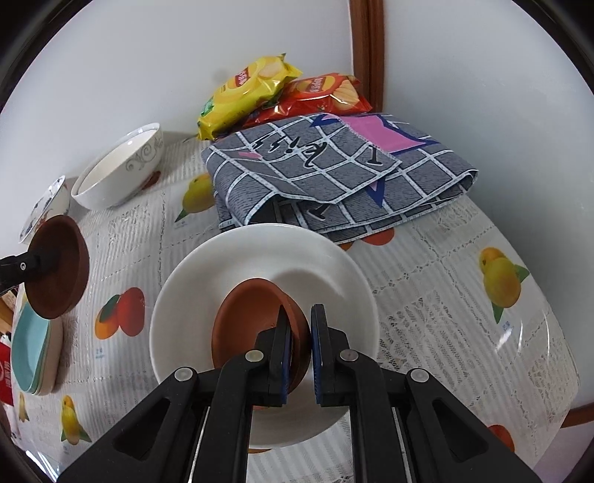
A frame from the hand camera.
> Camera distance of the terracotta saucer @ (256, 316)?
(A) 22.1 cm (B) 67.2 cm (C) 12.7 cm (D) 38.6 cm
(C)
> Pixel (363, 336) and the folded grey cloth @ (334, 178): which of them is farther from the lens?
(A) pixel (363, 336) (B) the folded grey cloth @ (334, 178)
(B)
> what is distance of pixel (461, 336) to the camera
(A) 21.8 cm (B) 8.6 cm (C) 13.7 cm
(C)
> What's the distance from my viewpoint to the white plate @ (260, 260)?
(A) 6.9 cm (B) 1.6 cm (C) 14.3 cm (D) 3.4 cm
(C)
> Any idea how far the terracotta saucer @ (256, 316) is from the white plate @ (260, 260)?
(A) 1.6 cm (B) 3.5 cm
(B)
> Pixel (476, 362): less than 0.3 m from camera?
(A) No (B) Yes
(B)
